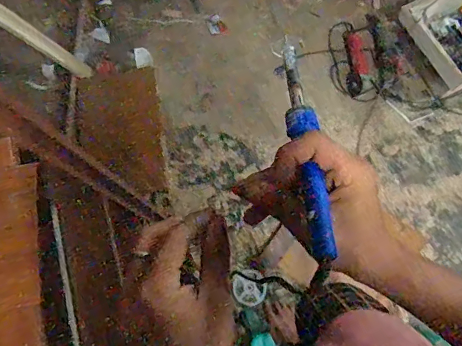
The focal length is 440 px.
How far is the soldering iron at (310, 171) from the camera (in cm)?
35.3
